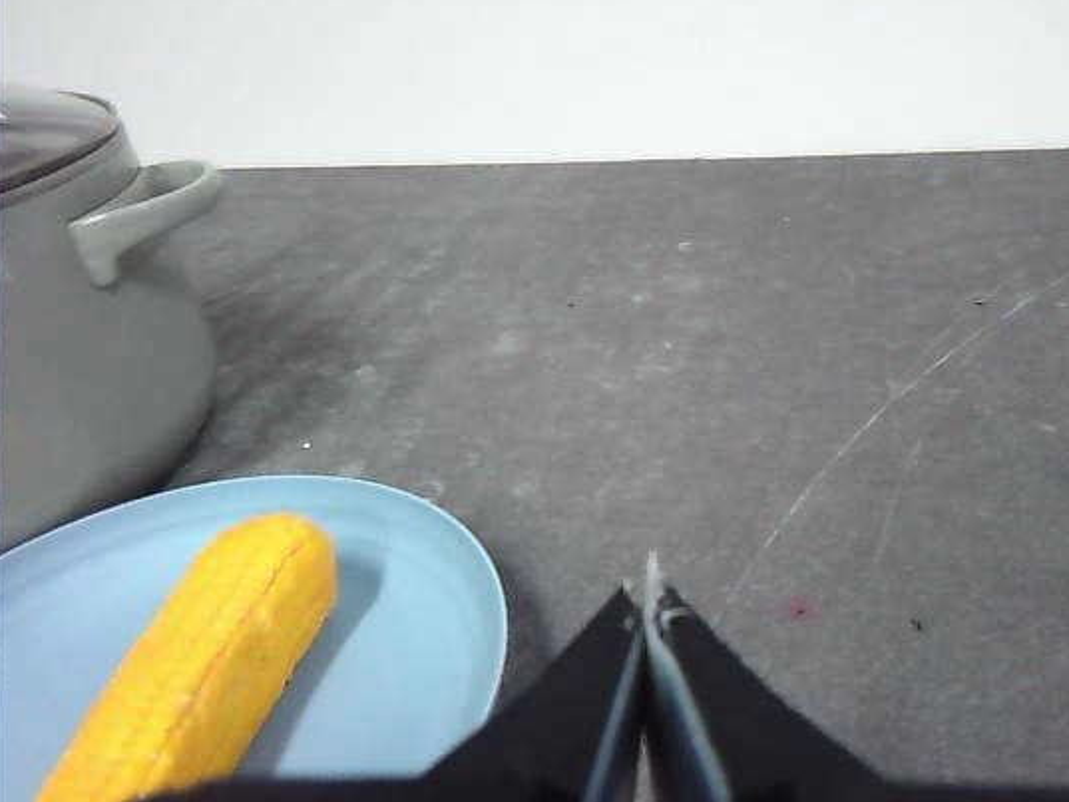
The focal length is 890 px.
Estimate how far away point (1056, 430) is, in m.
0.380
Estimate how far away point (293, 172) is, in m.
0.792
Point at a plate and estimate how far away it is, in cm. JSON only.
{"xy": [403, 645], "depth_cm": 29.3}
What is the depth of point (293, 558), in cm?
28.3
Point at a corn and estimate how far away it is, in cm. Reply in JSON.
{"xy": [194, 695], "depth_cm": 23.5}
